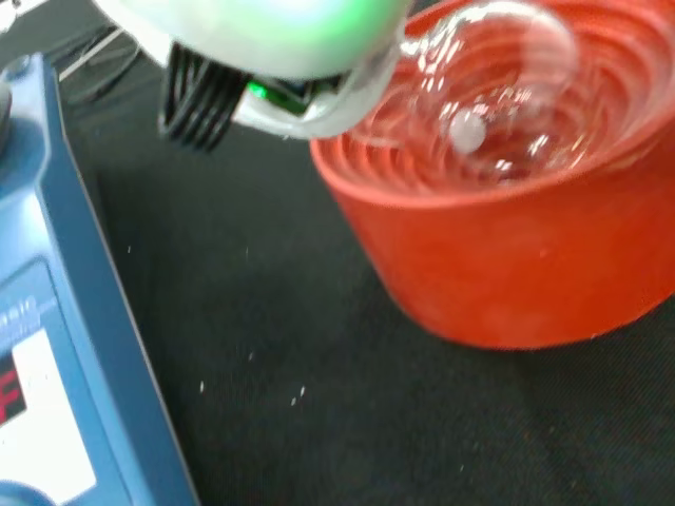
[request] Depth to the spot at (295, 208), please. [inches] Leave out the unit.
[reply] 9.1
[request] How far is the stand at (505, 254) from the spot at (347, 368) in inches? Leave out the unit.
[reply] 2.3
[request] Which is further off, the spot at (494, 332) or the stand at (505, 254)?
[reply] spot at (494, 332)
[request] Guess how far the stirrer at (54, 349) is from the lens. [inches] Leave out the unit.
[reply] 5.5
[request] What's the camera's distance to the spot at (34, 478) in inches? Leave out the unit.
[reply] 5.0
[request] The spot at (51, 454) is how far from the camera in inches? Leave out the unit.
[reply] 5.1
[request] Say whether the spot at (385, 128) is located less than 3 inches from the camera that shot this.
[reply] No
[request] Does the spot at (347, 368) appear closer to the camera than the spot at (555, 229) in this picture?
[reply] No
